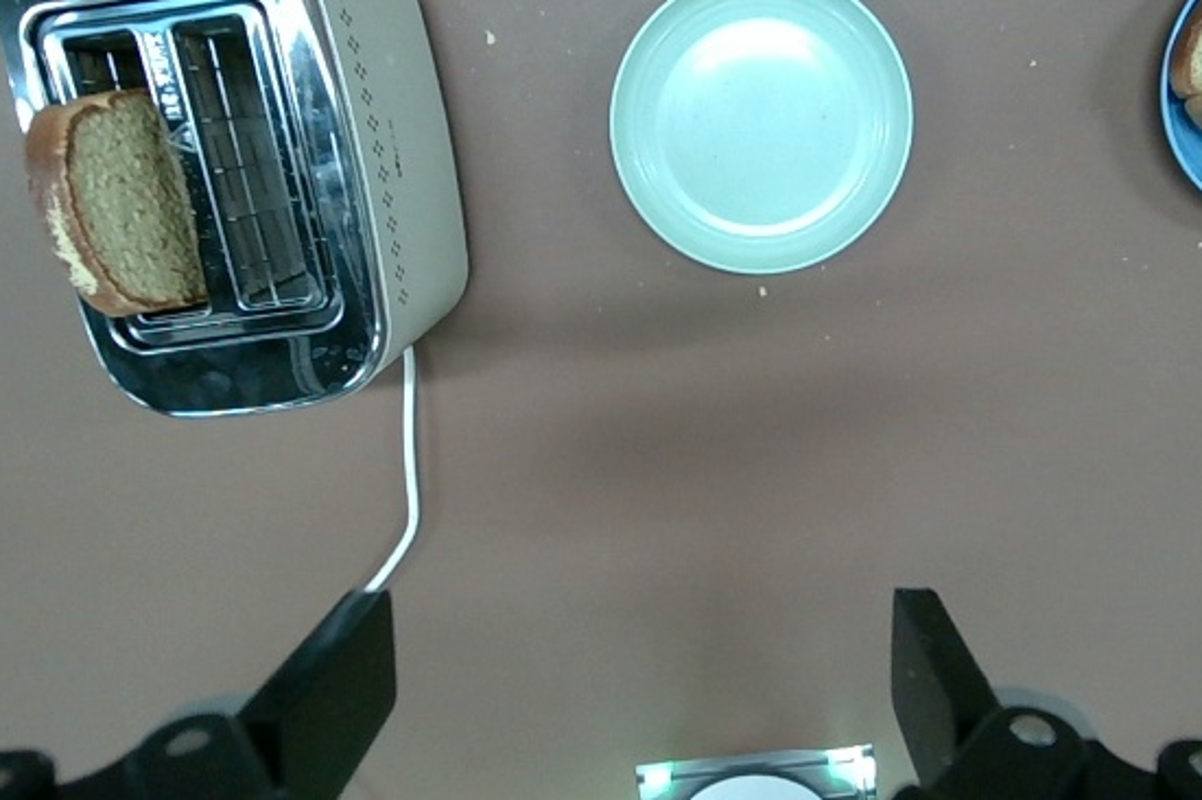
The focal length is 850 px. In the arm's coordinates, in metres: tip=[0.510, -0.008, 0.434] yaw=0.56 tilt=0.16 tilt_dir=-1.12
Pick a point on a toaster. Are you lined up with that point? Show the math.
Toaster: pixel (278, 46)
Spot straight below the gripper: (695, 222)
Offset right in the picture ≈ -0.188 m
Offset up in the picture ≈ 0.117 m
Picture right, in the arm's axes = (cos(yaw), sin(yaw)) = (cos(0.56), sin(0.56)) = (0.847, 0.531)
Picture up, in the arm's axes = (-sin(yaw), cos(yaw)) = (-0.531, 0.847)
Move = offset right × picture right + offset up × picture up = -0.188 × (0.847, 0.531) + 0.117 × (-0.531, 0.847) = (-0.221, -0.001) m
Goal = tip + move = (0.510, -0.008) + (-0.221, -0.001) = (0.289, -0.009) m
Distance to move = √((-0.221)² + (-0.001)²) = 0.221 m
Lined up (within 0.02 m)? 0.221 ≥ 0.02, so no
